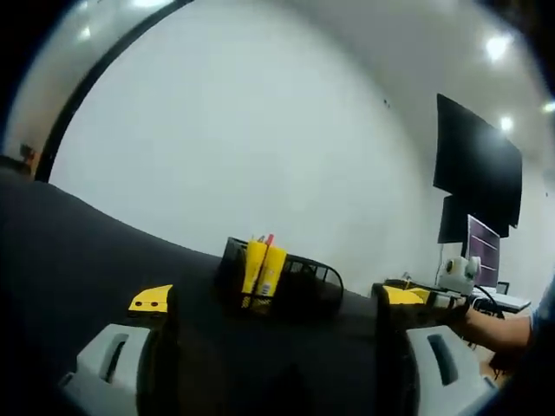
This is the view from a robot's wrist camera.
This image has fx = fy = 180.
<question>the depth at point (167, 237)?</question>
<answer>0.506 m</answer>
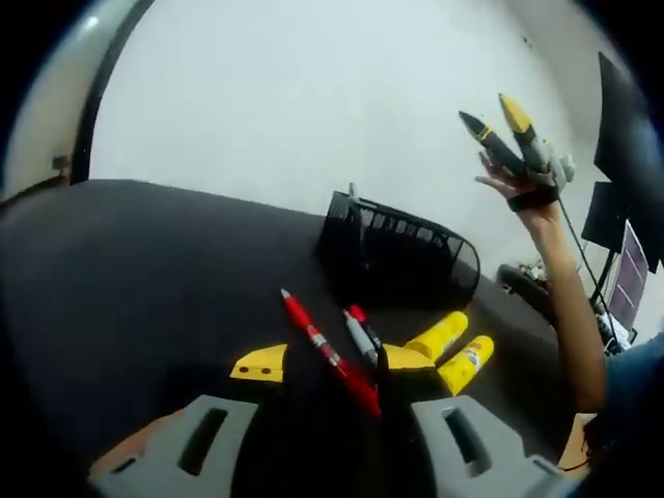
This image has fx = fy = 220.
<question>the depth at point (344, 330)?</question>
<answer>0.184 m</answer>
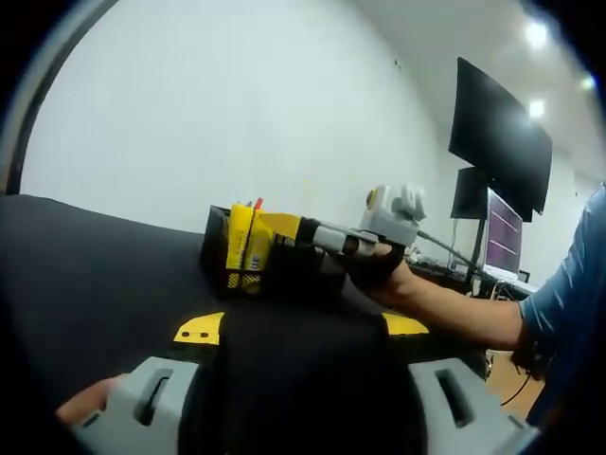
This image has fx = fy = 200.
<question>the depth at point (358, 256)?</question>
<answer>0.218 m</answer>
